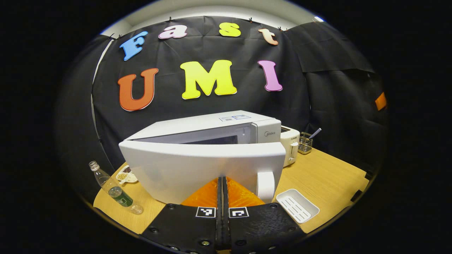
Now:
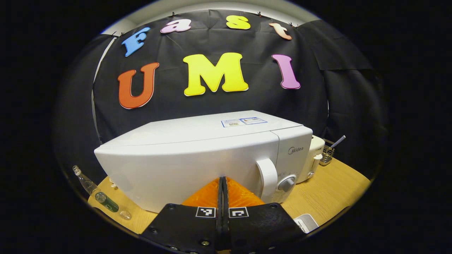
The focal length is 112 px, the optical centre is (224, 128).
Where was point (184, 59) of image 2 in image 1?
[181, 66]
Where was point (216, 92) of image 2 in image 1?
[210, 95]
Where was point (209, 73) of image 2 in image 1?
[204, 79]
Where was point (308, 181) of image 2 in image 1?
[291, 166]
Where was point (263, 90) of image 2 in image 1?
[249, 92]
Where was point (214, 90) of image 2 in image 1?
[207, 94]
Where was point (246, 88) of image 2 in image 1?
[235, 91]
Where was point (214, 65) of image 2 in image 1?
[208, 71]
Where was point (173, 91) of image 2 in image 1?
[172, 95]
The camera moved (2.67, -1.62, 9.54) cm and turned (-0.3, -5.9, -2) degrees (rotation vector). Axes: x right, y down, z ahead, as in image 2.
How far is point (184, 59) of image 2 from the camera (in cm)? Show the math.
Match in image 1: (181, 66)
Lens distortion: too large to triangulate
Depth ≈ 46.7 cm
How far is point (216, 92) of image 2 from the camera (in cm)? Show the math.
Match in image 1: (210, 95)
Lens distortion: too large to triangulate
Depth ≈ 54.1 cm
